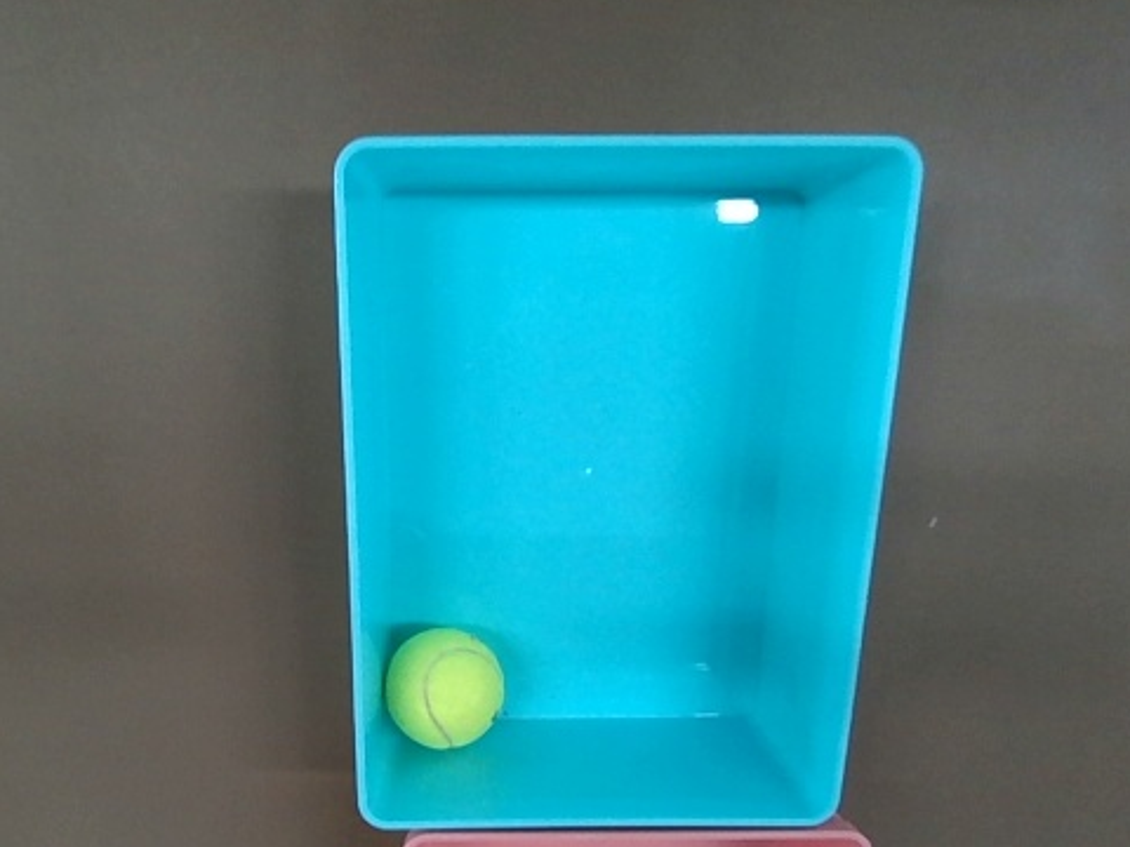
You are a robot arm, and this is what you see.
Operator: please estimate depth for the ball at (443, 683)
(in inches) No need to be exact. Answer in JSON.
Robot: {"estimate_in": 19}
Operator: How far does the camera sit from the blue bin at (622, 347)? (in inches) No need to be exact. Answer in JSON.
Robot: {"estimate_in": 19}
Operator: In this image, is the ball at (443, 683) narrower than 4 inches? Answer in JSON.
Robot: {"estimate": true}
